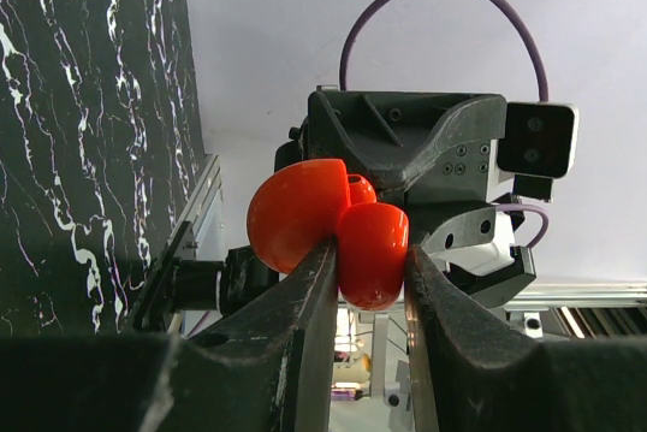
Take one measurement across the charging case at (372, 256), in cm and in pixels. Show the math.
Real size ≈ 3.3 cm
Opposite edges: (372, 202), (372, 309)
Size in pixels = 309 - 202 = 107 px
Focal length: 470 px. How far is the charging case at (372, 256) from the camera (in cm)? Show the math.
Depth = focal length * real size / size in pixels = 470 * 3.3 / 107 = 14.5 cm
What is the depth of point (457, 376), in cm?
6.4
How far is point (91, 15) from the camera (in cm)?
37.9
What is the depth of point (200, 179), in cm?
72.2
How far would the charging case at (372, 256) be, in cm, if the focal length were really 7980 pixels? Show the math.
Depth = focal length * real size / size in pixels = 7980 * 3.3 / 107 = 246.1 cm
